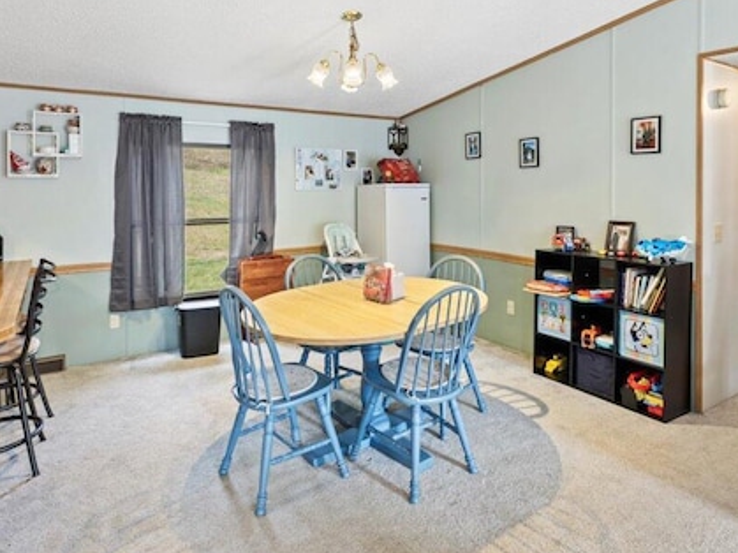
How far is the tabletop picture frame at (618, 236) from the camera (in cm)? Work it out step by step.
Endpoints: (620, 220), (620, 256)
True span ~ 24.5 cm
Span in pixels = 256 - 220 = 36 px
Focal length ~ 510 px
Depth = focal length * true span / span in pixels = 510 * 24.5 / 36 = 347.1 cm
